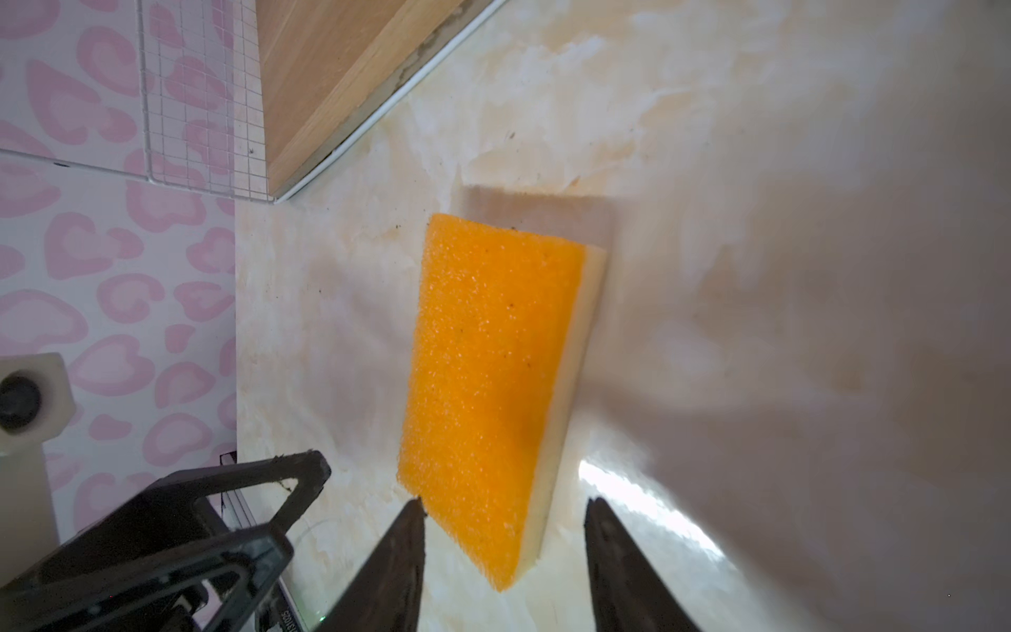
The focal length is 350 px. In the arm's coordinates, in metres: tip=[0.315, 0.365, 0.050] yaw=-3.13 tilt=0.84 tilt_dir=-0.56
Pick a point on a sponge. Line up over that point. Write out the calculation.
Sponge: at (511, 286)
Where the gripper would land: (577, 466)
Error right in the image ~ -0.012 m
Error up in the image ~ 0.058 m
Image right, in the arm's axes = (cos(yaw), sin(yaw)) = (cos(-3.13), sin(-3.13)) = (-1.000, -0.012)
Image up, in the arm's axes = (-sin(yaw), cos(yaw)) = (0.012, -1.000)
Move = error right * image right + error up * image up = -0.012 * (-1.000, -0.012) + 0.058 * (0.012, -1.000) = (0.013, -0.058) m
New position = tip + move = (0.315, 0.365) + (0.013, -0.058) = (0.328, 0.307) m
Distance to move = sqrt(0.013**2 + (-0.058)**2) = 0.059 m
Lined up already (within 0.02 m)? 0.059 >= 0.02, so no
